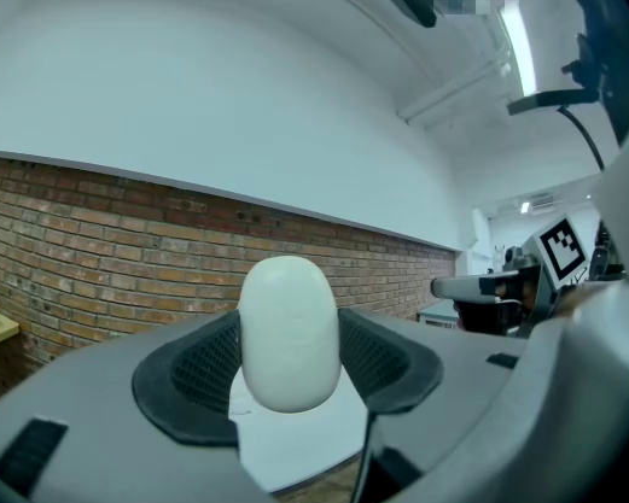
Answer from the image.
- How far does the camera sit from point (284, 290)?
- roughly 97 mm
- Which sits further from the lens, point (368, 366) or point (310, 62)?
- point (310, 62)
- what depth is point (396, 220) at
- roughly 1312 mm
